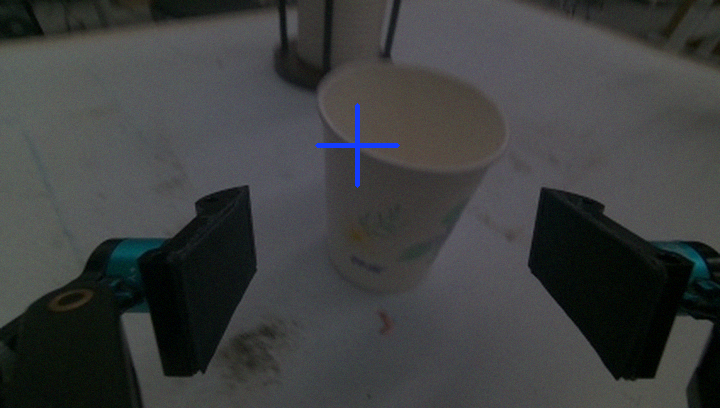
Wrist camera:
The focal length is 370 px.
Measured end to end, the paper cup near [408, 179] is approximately 3.8 in.
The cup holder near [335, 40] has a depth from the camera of 11.4 in.
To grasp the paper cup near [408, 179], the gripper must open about 2.2 in.
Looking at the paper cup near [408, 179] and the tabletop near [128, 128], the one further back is the tabletop.
